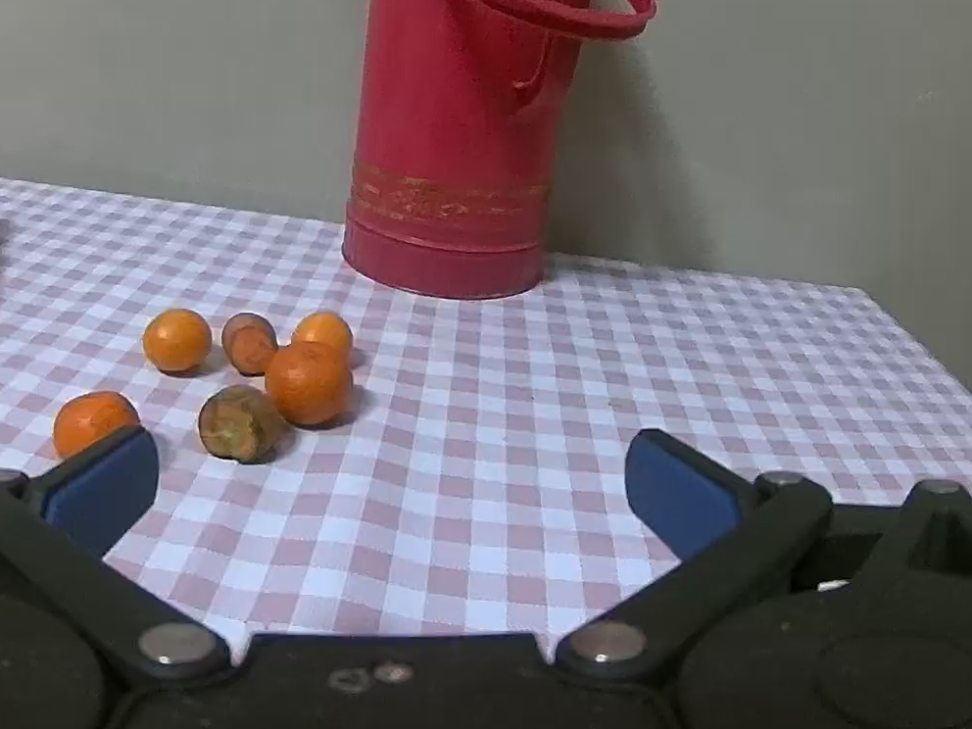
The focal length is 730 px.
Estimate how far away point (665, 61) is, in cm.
57.4
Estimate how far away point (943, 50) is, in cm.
52.3
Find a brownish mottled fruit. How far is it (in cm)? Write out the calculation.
Location: (241, 425)
Endpoints: (204, 405), (277, 447)
Size in the image = √((277 − 204)² + (447 − 405)²) = 84 px
True size ≈ 3.7 cm
Distance = focal length × true size ÷ size in the image = 730 × 3.7 ÷ 84 = 32.2 cm
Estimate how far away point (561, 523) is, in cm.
29.0
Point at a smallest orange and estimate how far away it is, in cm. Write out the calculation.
Location: (175, 341)
Endpoints: (177, 309), (177, 373)
Size in the image = 373 − 309 = 64 px
True size ≈ 3.4 cm
Distance = focal length × true size ÷ size in the image = 730 × 3.4 ÷ 64 = 38.8 cm
